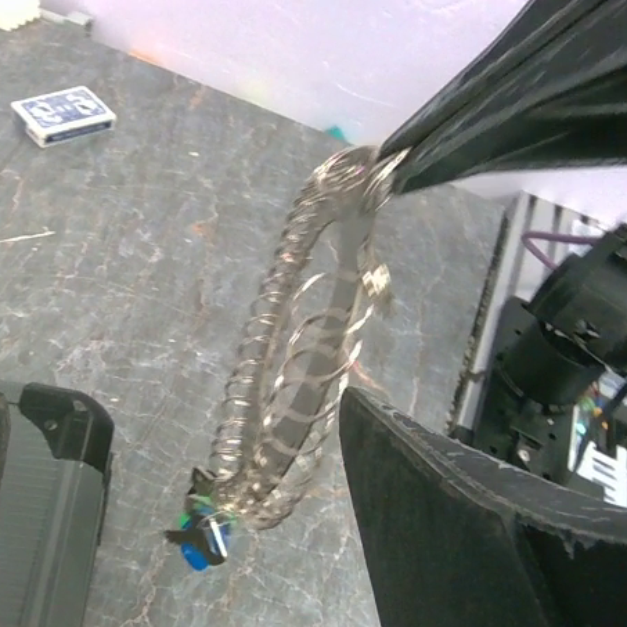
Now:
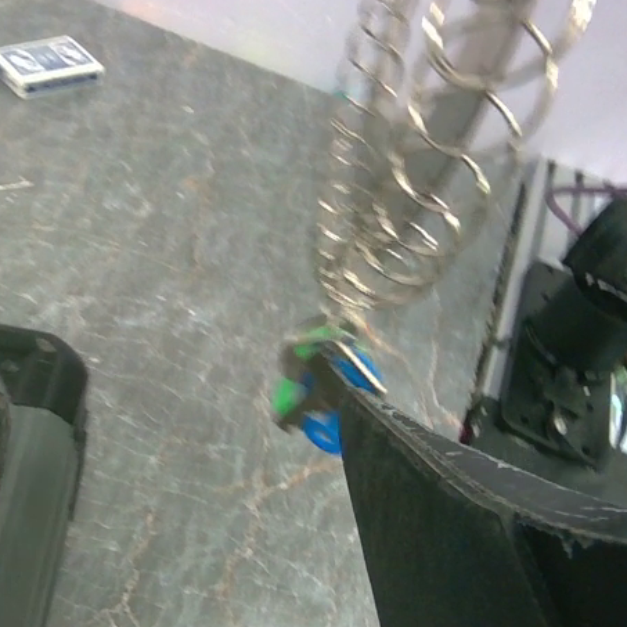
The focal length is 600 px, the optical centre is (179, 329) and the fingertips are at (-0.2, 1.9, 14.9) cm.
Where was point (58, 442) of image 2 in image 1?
[92, 487]
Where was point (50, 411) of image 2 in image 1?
[86, 463]
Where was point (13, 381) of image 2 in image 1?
[54, 438]
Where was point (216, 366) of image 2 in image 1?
[220, 403]
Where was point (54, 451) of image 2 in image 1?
[89, 495]
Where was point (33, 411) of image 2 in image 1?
[72, 464]
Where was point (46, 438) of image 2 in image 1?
[82, 485]
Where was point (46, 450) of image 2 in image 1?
[82, 495]
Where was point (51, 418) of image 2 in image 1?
[87, 469]
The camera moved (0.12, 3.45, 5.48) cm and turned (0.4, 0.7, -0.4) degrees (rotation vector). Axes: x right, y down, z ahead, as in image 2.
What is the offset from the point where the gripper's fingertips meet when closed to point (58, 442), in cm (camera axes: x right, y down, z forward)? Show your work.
In image 1: (92, 487)
Lens distortion: small
Corrected for the turn = (92, 487) rotated by (-0.4, -0.7, 0.4) degrees = (83, 491)
Parallax in y = 491 - 442 = 49 px
Pixels from centre = 491 - 329 = 162 px
Depth = (focal length * move down - pixels from centre * move ahead) / parallax = (600 * 3.45 - 162 * 5.48) / 49 = (2070 - 887.76) / 49 = 1182.24 / 49 = 24.1 cm
Right of the camera = (x - centre x) * depth / focal length = (58 - 179) * 24.1 / 600 = -4.9 cm
Down from the camera = (y - centre y) * depth / focal length = (442 - 329) * 24.1 / 600 = 4.5 cm
From the fingertips = (right, down, depth) - fingertips = (-4.9, 4.5, 24.1) - (-0.2, 1.9, 14.9) = (-4.7, 2.6, 9.2) cm
Between the fingers? no
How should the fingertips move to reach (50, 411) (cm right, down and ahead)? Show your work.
In image 1: (86, 463)
Lens distortion: small
Corrected for the turn = (86, 463) rotated by (-0.4, -0.7, 0.4) degrees = (77, 467)
Parallax in y = 467 - 411 = 56 px
Pixels from centre = 467 - 329 = 138 px
Depth = (focal length * move down - pixels from centre * move ahead) / parallax = (600 * 3.45 - 138 * 5.48) / 56 = (2070 - 756.24) / 56 = 1313.76 / 56 = 23.5 cm
Right of the camera = (x - centre x) * depth / focal length = (50 - 179) * 23.5 / 600 = -5.1 cm
Down from the camera = (y - centre y) * depth / focal length = (411 - 329) * 23.5 / 600 = 3.2 cm
From the fingertips = (right, down, depth) - fingertips = (-5.1, 3.2, 23.5) - (-0.2, 1.9, 14.9) = (-4.9, 1.3, 8.6) cm
Between the fingers? no
